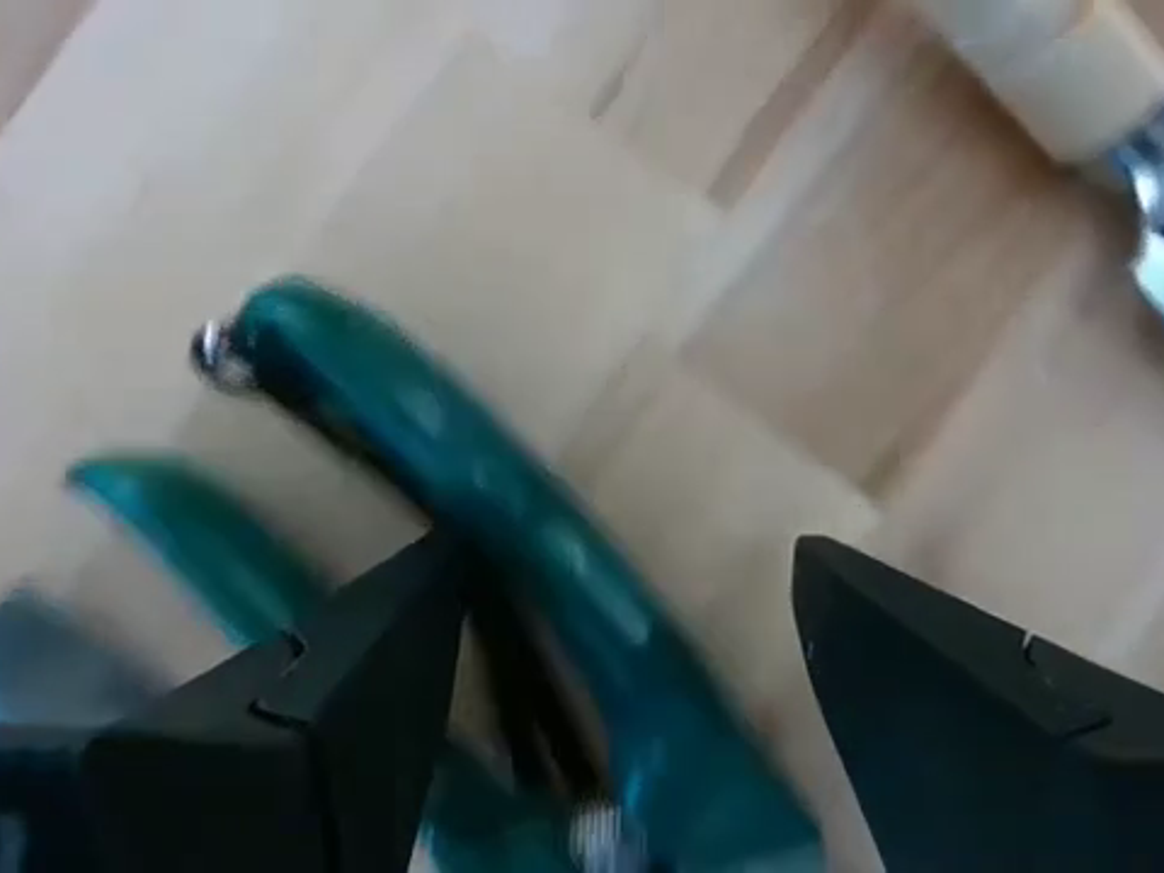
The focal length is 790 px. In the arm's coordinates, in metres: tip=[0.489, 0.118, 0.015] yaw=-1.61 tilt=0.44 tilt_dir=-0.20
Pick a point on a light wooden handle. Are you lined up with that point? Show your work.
Light wooden handle: pixel (1065, 56)
Going straight down, the gripper lands at: (628, 579)
Error right in the image ≈ 0.052 m
Error up in the image ≈ 0.064 m
Image right, in the arm's axes = (cos(yaw), sin(yaw)) = (cos(-1.61), sin(-1.61)) = (-0.039, -0.999)
Image up, in the arm's axes = (-sin(yaw), cos(yaw)) = (0.999, -0.039)
Move = error right * image right + error up * image up = 0.052 * (-0.039, -0.999) + 0.064 * (0.999, -0.039) = (0.062, -0.054) m
New position = tip + move = (0.489, 0.118) + (0.062, -0.054) = (0.551, 0.064) m
Length of the move = sqrt(0.062^2 + (-0.054)^2) = 0.082 m
Lined up (within 0.02 m)? 0.082 >= 0.02, so no
